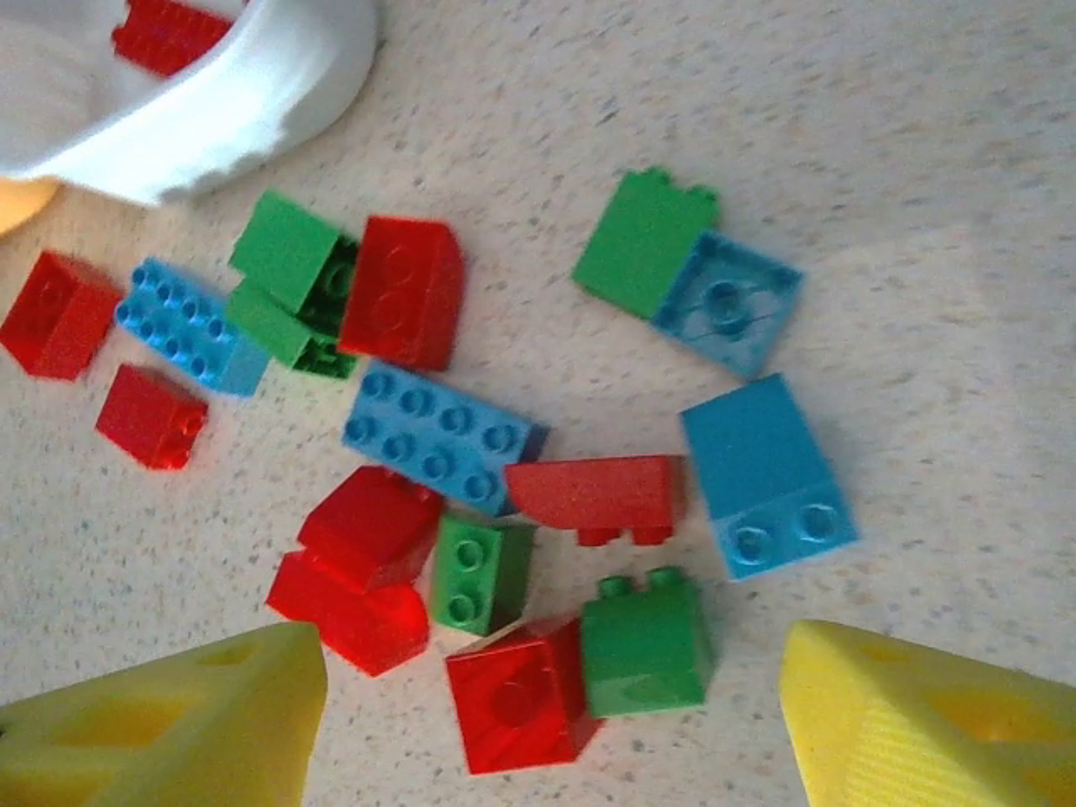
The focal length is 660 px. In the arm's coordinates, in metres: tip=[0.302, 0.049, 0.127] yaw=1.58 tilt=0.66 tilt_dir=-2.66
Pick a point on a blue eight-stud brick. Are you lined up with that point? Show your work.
Blue eight-stud brick: pixel (441, 437)
Where the gripper would land, going straight down: (671, 569)
Offset right in the image ≈ -0.071 m
Offset up in the image ≈ 0.041 m
Image right, in the arm's axes = (cos(yaw), sin(yaw)) = (cos(1.58), sin(1.58)) = (-0.009, 1.000)
Image up, in the arm's axes = (-sin(yaw), cos(yaw)) = (-1.000, -0.009)
Move = offset right · image right + offset up · image up = -0.071 · (-0.009, 1.000) + 0.041 · (-1.000, -0.009) = (-0.040, -0.071) m
Goal = tip + move = (0.302, 0.049) + (-0.040, -0.071) = (0.262, -0.022) m
Length of the move = √((-0.040)² + (-0.071)²) = 0.081 m
Lined up (within 0.02 m)? 0.081 ≥ 0.02, so no
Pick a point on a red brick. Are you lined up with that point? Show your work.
Red brick: pixel (165, 31)
Where the gripper would land, going straight down: (671, 569)
Offset right in the image ≈ -0.192 m
Offset up in the image ≈ 0.209 m
Image right, in the arm's axes = (cos(yaw), sin(yaw)) = (cos(1.58), sin(1.58)) = (-0.009, 1.000)
Image up, in the arm's axes = (-sin(yaw), cos(yaw)) = (-1.000, -0.009)
Move = offset right · image right + offset up · image up = -0.192 · (-0.009, 1.000) + 0.209 · (-1.000, -0.009) = (-0.207, -0.194) m
Goal = tip + move = (0.302, 0.049) + (-0.207, -0.194) = (0.095, -0.145) m
Length of the move = √((-0.207)² + (-0.194)²) = 0.284 m
Lined up (within 0.02 m)? 0.284 ≥ 0.02, so no
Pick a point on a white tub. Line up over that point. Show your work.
White tub: pixel (253, 118)
Where the gripper would land, going straight down: (671, 569)
Offset right in the image ≈ -0.134 m
Offset up in the image ≈ 0.153 m
Image right, in the arm's axes = (cos(yaw), sin(yaw)) = (cos(1.58), sin(1.58)) = (-0.009, 1.000)
Image up, in the arm's axes = (-sin(yaw), cos(yaw)) = (-1.000, -0.009)
Move = offset right · image right + offset up · image up = -0.134 · (-0.009, 1.000) + 0.153 · (-1.000, -0.009) = (-0.152, -0.135) m
Goal = tip + move = (0.302, 0.049) + (-0.152, -0.135) = (0.150, -0.086) m
Length of the move = √((-0.152)² + (-0.135)²) = 0.203 m
Already lined up (within 0.02 m)? 0.203 ≥ 0.02, so no
